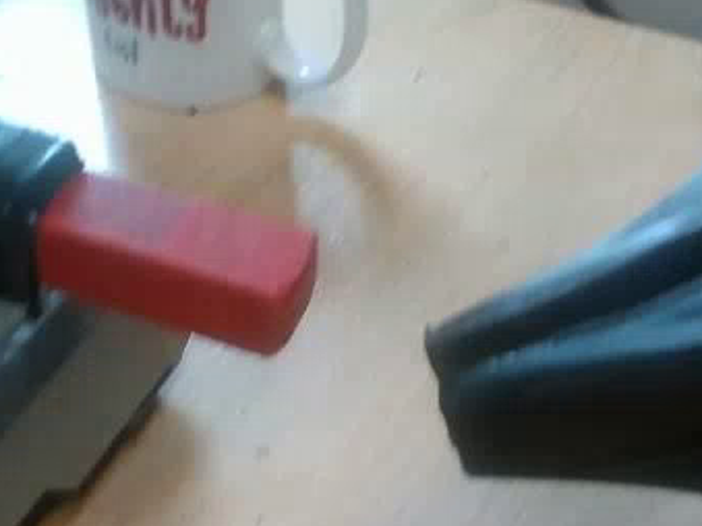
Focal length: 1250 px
Using depth, how far is pixel <208, 85> from pixel <556, 222>?
=> 0.152 m
Using depth, how far is pixel <199, 94> from pixel <520, 251>?
=> 0.151 m
Using depth, how far is pixel <572, 81> from pixel <164, 498>?
=> 0.287 m
I'm trying to figure out if pixel <199, 94> or pixel <164, 498> is closer to the camera. Which?
=> pixel <164, 498>
At what distance from the camera does pixel <556, 222> appear?
=> 0.480 m
